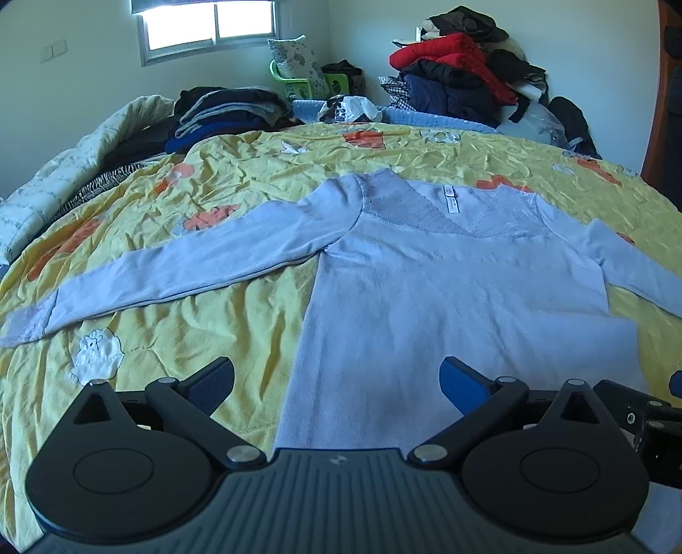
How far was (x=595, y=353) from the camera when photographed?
0.624 ft

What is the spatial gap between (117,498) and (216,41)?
2455 mm

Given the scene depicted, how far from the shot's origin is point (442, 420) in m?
0.175

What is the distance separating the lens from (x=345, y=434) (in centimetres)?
17.3

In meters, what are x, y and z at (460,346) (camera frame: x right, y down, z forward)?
(0.089, 0.047, 0.218)

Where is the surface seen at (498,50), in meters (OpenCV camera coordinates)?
(0.897, -1.297, 1.251)

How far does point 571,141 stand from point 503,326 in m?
1.813

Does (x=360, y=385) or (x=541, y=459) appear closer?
(x=541, y=459)

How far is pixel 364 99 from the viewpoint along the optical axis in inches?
32.06

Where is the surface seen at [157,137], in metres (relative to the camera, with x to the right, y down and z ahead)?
(-0.512, -0.415, 0.734)

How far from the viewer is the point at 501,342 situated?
0.702 feet

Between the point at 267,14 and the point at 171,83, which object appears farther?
the point at 267,14

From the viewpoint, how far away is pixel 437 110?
1.328 m

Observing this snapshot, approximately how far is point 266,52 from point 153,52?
2.893 feet

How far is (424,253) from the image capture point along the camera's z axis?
30.3 cm

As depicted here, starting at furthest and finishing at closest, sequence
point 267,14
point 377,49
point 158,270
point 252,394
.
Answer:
1. point 377,49
2. point 267,14
3. point 158,270
4. point 252,394

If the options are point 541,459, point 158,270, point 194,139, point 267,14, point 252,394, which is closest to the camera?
point 541,459

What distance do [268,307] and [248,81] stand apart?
231.8cm

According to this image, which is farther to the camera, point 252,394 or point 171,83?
point 171,83

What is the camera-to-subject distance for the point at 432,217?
35.5 centimetres

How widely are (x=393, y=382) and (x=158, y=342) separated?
0.186 metres

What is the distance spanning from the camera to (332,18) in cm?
210.4

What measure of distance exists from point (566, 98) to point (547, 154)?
4.898ft
